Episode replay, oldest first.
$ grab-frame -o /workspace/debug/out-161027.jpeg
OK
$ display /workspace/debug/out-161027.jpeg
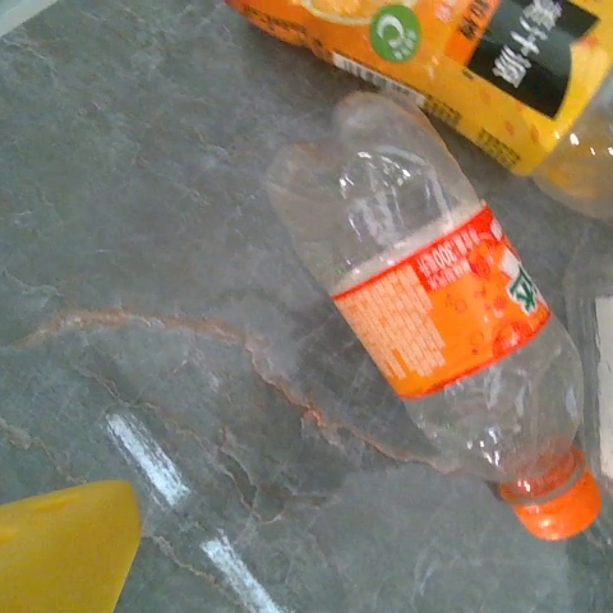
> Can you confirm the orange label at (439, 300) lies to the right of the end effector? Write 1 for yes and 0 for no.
1
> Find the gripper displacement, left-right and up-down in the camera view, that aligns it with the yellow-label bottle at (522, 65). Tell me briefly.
40 mm right and 72 mm up, roughly.
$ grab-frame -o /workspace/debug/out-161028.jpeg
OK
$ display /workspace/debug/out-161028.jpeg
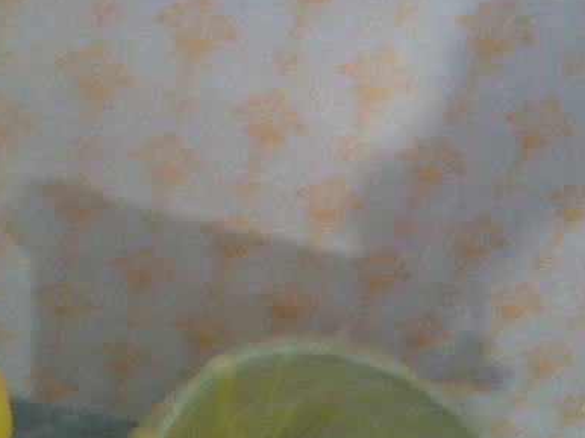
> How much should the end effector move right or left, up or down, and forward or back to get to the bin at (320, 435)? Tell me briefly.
20 mm right, 342 mm down and 271 mm forward, gripper frame.
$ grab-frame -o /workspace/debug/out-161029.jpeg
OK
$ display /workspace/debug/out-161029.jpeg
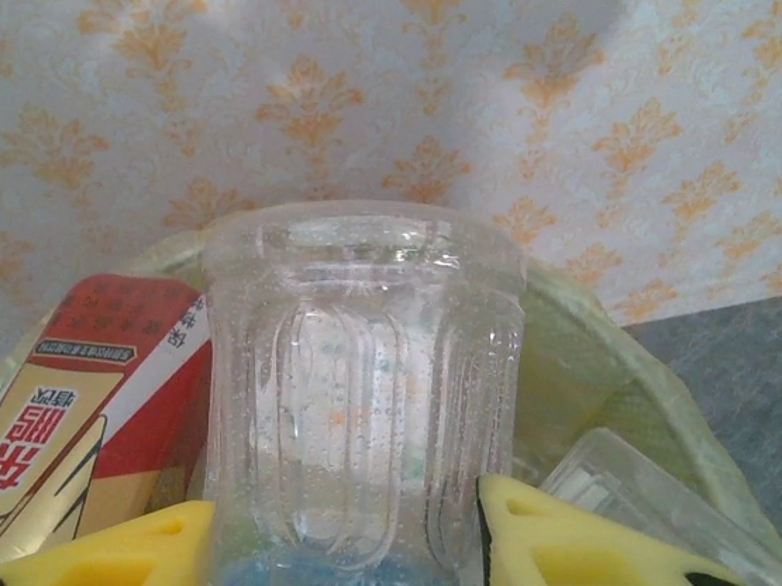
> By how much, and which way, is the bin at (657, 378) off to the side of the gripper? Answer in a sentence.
It comes to 107 mm right.
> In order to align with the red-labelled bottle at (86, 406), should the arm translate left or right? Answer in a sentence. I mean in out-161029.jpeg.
The answer is left.
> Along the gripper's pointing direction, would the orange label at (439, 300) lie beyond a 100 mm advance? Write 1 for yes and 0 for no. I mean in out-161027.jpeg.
0
